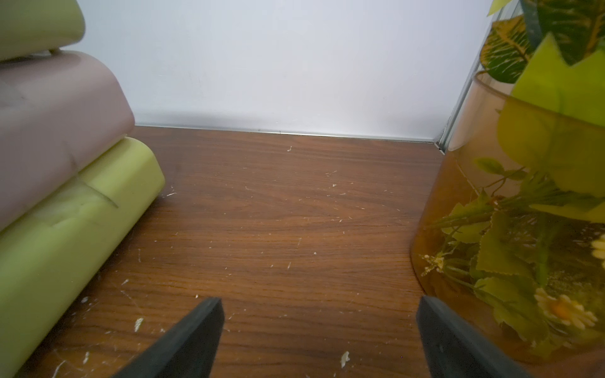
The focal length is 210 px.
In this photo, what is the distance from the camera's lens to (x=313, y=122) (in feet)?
1.496

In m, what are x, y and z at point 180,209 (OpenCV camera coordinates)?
(-0.166, 0.024, 0.277)

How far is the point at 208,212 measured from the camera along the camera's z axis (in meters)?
0.276

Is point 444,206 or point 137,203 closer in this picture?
point 444,206

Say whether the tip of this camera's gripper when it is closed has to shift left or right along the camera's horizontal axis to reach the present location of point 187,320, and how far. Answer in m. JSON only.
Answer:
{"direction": "left", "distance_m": 0.046}

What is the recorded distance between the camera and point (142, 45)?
0.387 m

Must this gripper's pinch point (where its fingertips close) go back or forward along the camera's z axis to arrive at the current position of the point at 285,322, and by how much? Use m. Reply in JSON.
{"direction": "forward", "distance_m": 0.086}

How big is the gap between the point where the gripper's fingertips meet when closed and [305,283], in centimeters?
11.9

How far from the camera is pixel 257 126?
46.6cm

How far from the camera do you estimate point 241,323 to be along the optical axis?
0.588 feet

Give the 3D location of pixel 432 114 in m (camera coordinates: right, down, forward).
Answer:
(0.257, -0.143, 0.434)

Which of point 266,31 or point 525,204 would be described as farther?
point 266,31

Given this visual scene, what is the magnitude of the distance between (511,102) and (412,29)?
0.327 meters

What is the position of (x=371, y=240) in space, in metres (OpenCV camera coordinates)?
(0.078, 0.056, 0.254)

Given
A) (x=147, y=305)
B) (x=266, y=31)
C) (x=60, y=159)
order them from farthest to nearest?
(x=266, y=31)
(x=147, y=305)
(x=60, y=159)

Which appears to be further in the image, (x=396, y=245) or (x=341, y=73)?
(x=341, y=73)

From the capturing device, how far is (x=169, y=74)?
0.413 m

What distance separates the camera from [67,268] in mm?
165

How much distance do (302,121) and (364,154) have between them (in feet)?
0.483

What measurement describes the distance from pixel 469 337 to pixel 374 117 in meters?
0.432

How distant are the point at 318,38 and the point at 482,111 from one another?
0.322 metres

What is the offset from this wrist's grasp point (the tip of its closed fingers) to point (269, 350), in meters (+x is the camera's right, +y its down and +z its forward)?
(-0.030, 0.067, 0.071)

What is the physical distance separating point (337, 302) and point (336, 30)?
0.392m

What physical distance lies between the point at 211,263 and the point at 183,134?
0.323 metres

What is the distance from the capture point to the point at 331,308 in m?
0.192

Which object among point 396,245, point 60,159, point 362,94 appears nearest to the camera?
point 60,159

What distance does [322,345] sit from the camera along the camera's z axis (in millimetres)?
170
